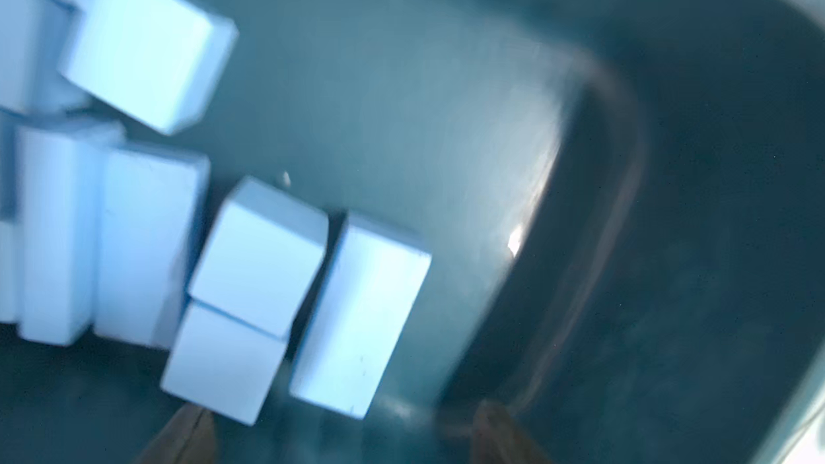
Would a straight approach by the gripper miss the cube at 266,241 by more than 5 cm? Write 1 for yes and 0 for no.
0
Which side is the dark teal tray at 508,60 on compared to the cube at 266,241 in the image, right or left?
right
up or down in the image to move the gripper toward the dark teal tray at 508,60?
up
